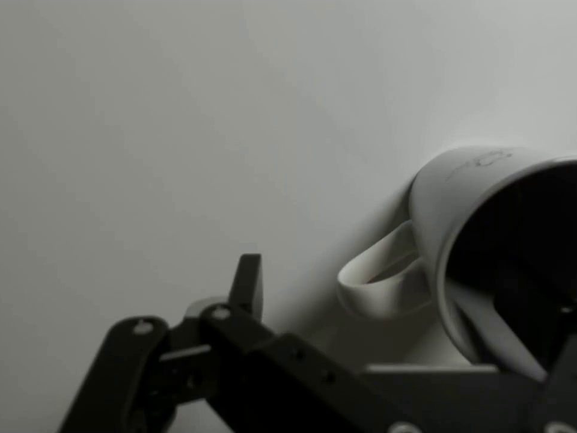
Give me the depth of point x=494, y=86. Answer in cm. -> 24.1 cm
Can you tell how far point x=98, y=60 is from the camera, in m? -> 0.273 m
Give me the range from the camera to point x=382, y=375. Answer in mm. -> 93 mm
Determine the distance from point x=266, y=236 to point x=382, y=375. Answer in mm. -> 188 mm
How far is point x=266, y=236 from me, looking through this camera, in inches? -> 10.9 in
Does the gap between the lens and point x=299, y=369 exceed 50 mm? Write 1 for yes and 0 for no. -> 1
